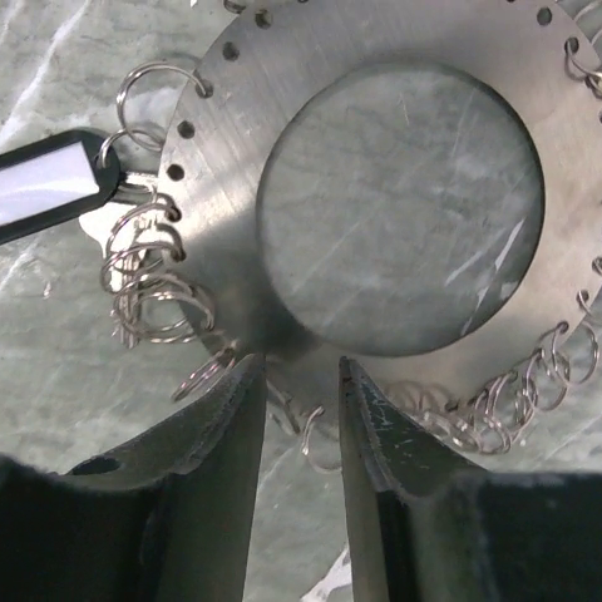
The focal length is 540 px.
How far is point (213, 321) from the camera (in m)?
0.165
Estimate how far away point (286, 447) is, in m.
0.186
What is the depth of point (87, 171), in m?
0.144
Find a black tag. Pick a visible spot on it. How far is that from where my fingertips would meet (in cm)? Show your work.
Where the fingertips would meet: at (301, 368), depth: about 14.9 cm
Black tag: at (24, 191), depth: about 14.3 cm
Ahead = object depth - fingertip depth = 14.3 - 14.9 = -0.6 cm
Right of the fingertips: about -7.4 cm
Down from the fingertips: about -4.8 cm
Straight-line distance = sqrt(ahead^2 + right^2 + down^2) = sqrt((-0.6)^2 + (-7.4)^2 + (-4.8)^2) = 8.8 cm
